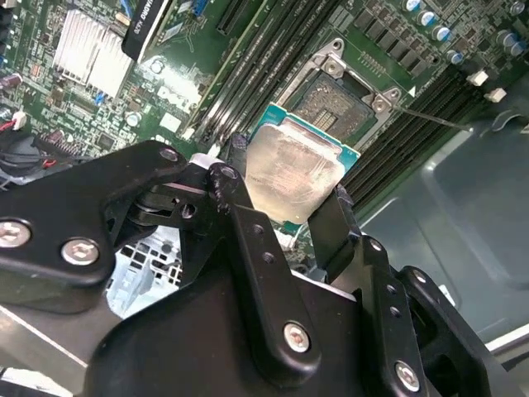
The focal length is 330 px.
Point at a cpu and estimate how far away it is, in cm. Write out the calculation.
Pixel: (293, 173)
Edges: (248, 144), (329, 194)
Apparent size = √((329 - 248)² + (194 - 144)²) = 95 px
Actual size ≈ 4.2 cm
Depth = focal length × actual size / apparent size = 330 × 4.2 / 95 = 14.6 cm
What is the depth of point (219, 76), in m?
0.202
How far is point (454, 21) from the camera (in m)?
0.209
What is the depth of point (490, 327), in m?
0.165
